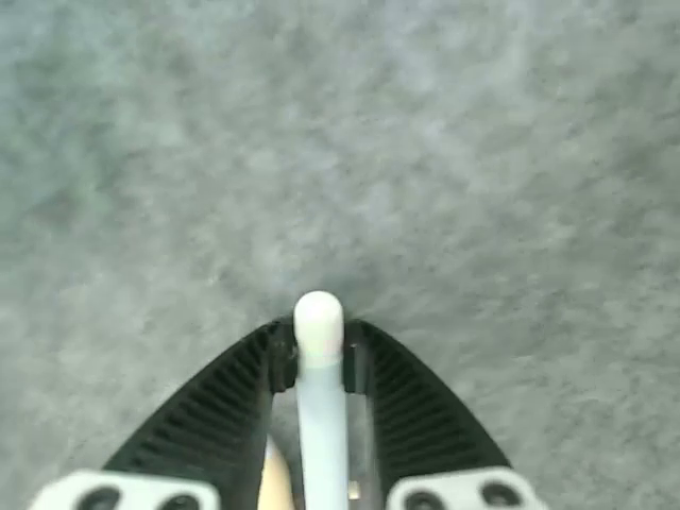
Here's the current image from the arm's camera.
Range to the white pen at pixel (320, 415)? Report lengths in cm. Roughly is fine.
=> 12 cm.
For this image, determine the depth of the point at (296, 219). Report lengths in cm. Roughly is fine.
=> 11 cm.
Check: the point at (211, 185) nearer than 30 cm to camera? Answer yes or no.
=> Yes.
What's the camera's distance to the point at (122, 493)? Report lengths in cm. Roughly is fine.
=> 7 cm.
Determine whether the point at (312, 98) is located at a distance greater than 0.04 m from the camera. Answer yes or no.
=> Yes.
